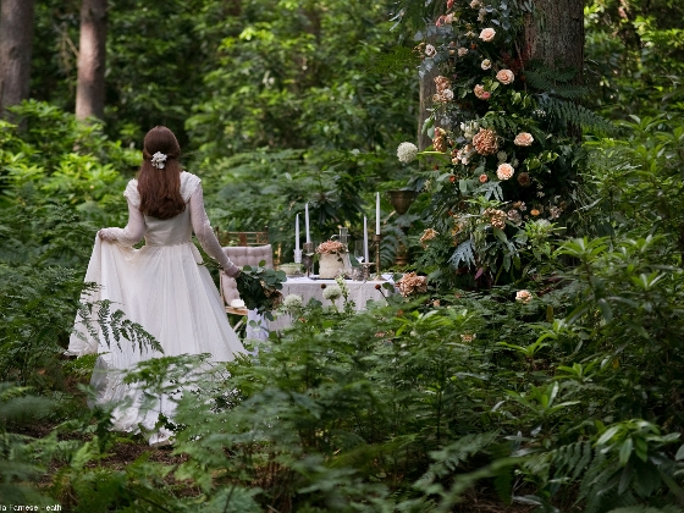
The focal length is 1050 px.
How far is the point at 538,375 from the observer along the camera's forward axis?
16.7ft

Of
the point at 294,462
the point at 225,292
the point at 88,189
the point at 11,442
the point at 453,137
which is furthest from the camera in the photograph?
the point at 88,189

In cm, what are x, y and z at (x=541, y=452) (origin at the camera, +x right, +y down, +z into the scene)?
(86, 85, 452)

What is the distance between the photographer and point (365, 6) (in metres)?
17.8

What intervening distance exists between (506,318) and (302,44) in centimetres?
1328

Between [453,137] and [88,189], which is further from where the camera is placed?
[88,189]

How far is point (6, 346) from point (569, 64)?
408 cm

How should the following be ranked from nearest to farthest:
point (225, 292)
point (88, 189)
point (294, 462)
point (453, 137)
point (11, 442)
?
point (294, 462), point (11, 442), point (453, 137), point (225, 292), point (88, 189)

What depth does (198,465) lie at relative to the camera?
15.1ft

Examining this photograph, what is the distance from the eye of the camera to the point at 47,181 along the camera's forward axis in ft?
45.6

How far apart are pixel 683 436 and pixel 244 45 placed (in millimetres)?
14887

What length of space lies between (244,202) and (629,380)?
8.92 metres

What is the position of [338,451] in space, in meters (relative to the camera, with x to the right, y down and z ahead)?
(-0.01, 0.94, 5.06)

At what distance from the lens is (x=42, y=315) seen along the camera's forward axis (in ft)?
20.6

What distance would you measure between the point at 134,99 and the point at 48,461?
1632cm

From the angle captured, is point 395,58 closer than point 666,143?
No

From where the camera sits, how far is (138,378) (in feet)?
16.5

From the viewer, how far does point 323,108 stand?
15268mm

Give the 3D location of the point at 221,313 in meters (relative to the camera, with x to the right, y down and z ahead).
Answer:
(-0.86, 0.41, 7.55)

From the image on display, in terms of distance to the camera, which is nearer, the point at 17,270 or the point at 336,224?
the point at 17,270

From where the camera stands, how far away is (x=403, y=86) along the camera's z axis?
14.7m

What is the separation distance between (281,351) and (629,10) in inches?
400

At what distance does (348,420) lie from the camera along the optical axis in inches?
200
